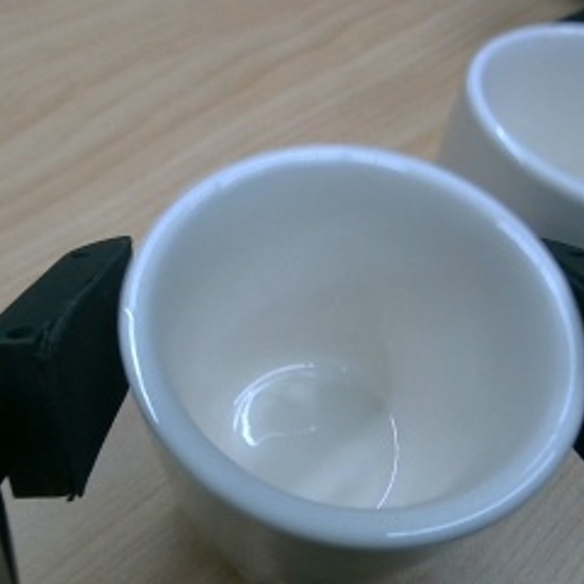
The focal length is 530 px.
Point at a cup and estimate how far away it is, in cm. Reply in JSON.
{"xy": [356, 351], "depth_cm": 12.5}
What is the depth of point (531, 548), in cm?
12.1
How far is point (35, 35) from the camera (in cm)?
22.9
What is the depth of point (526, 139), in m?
0.132
